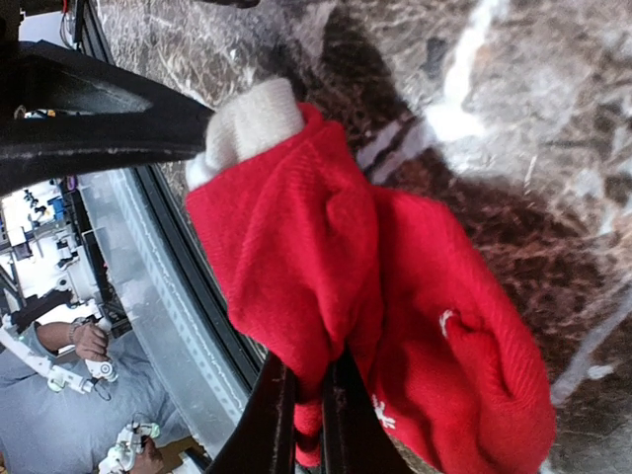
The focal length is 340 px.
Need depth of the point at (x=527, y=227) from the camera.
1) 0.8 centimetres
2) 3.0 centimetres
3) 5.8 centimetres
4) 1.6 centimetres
3
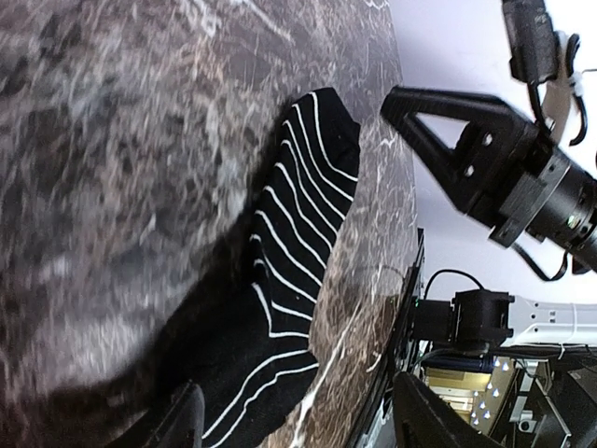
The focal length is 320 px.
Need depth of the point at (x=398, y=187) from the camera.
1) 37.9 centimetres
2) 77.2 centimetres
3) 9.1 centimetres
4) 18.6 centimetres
1
